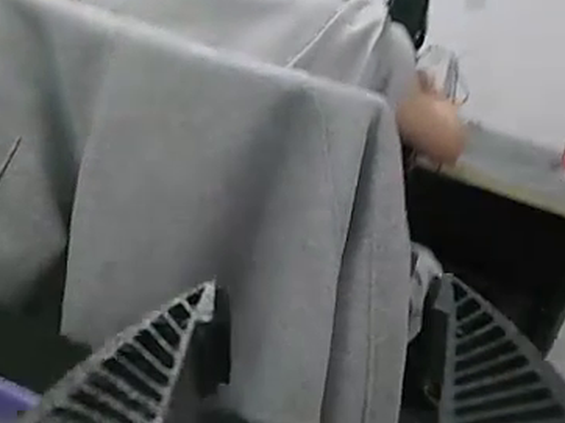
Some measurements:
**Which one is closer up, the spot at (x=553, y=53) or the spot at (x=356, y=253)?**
spot at (x=356, y=253)

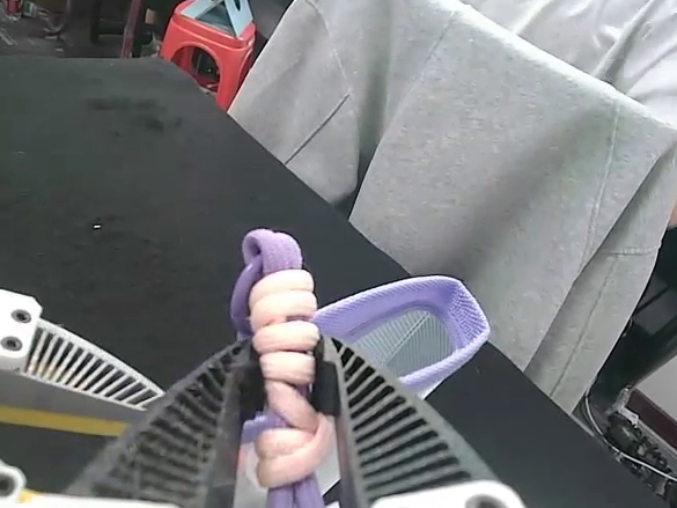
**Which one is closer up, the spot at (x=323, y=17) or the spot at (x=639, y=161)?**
spot at (x=639, y=161)

